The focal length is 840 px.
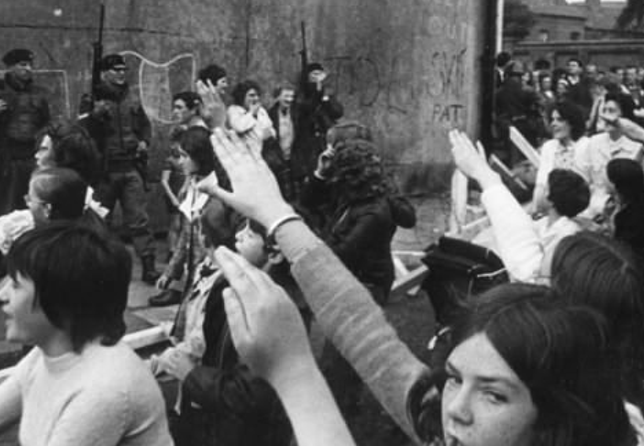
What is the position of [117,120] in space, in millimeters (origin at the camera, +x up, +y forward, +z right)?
(964, 8018, -1879)

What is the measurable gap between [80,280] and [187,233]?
3.30 meters

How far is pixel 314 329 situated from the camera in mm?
6008

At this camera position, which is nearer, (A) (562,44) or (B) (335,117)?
(B) (335,117)

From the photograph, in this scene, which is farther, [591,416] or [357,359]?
[357,359]

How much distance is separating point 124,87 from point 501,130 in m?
6.52

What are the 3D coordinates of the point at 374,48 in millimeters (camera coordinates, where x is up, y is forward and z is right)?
(2510, 11987, 769)

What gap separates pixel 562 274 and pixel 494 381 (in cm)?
80

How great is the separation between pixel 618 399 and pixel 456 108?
12298 mm

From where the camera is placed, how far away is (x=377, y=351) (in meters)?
1.59

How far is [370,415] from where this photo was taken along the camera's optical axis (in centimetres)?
493

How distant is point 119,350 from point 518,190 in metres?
4.11

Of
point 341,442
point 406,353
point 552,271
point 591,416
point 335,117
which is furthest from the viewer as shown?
point 335,117

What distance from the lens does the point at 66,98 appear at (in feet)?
28.5

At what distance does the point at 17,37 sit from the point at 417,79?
617cm

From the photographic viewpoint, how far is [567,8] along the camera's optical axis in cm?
6549

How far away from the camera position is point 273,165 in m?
7.98

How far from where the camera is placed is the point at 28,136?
303 inches

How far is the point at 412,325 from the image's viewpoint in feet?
22.0

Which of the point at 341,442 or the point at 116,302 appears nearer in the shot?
the point at 341,442

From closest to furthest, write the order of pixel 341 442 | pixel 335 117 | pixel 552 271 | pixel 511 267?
pixel 341 442 < pixel 552 271 < pixel 511 267 < pixel 335 117

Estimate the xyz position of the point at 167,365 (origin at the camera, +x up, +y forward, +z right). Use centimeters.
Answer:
(-52, 319, -56)

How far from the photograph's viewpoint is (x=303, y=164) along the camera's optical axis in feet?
32.2
